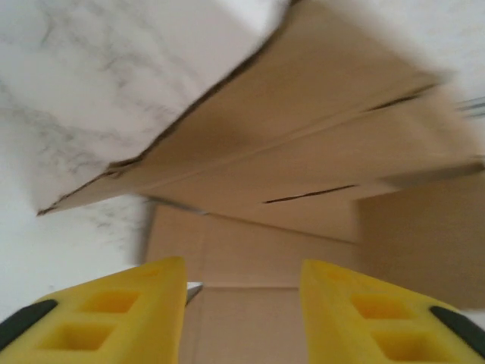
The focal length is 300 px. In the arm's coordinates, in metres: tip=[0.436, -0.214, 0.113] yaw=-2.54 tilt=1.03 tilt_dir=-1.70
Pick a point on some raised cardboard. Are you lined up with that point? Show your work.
Raised cardboard: at (303, 167)
Going straight down, the gripper lands at: (110, 255)
Gap right in the image ≈ 0.027 m
Gap up in the image ≈ 0.038 m
Image right, in the arm's axes = (cos(yaw), sin(yaw)) = (cos(-2.54), sin(-2.54)) = (-0.824, -0.566)
Image up, in the arm's axes = (-sin(yaw), cos(yaw)) = (0.566, -0.824)
Move = gap right × image right + gap up × image up = 0.027 × (-0.824, -0.566) + 0.038 × (0.566, -0.824) = (-0.001, -0.047) m
Target = tip + move = (0.436, -0.214) + (-0.001, -0.047) = (0.435, -0.261) m
Length of the move = √((-0.001)² + (-0.047)²) = 0.047 m
Lined up (within 0.02 m)? 0.047 ≥ 0.02, so no
